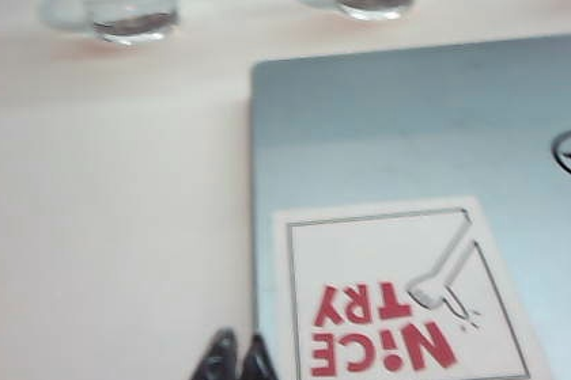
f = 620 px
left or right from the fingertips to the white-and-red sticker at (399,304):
right
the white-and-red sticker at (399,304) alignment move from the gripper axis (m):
right 0.044 and down 0.095
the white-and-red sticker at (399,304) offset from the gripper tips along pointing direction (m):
0.101
